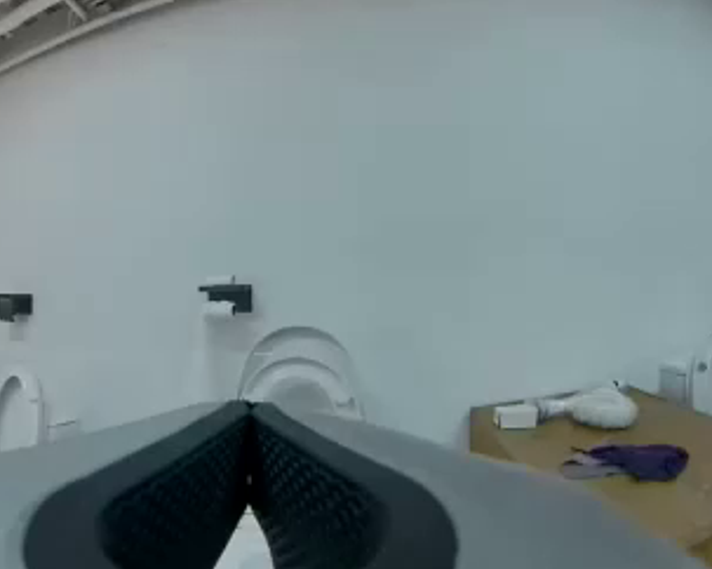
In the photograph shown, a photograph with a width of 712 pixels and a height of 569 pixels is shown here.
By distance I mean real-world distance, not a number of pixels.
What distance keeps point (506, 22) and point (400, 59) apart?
0.50m

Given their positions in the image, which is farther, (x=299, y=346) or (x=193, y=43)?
(x=193, y=43)

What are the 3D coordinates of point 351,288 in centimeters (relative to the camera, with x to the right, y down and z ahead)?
(-1.4, 1.3, 122.6)

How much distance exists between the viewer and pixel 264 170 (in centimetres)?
123.7

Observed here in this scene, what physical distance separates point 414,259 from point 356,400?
50.1 centimetres

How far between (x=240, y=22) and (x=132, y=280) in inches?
48.26

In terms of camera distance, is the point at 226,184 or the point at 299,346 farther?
the point at 226,184

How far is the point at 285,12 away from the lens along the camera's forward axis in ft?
4.09

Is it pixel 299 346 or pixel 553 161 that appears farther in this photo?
pixel 553 161

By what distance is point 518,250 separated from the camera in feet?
4.03

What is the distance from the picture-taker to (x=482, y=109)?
123.8cm

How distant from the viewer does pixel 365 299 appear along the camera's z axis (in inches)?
48.23

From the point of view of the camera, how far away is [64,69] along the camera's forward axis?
125.2cm

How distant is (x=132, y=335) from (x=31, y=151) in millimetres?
1162

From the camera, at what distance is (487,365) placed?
1221 millimetres

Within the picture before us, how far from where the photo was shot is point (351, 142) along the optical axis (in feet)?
4.06

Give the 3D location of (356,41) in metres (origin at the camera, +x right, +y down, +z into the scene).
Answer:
(0.045, -0.954, 1.245)

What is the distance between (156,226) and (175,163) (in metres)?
0.27

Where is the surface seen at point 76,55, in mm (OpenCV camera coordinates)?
(-1414, -1206, 1251)

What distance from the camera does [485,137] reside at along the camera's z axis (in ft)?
4.05

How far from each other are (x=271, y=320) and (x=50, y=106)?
162.0cm
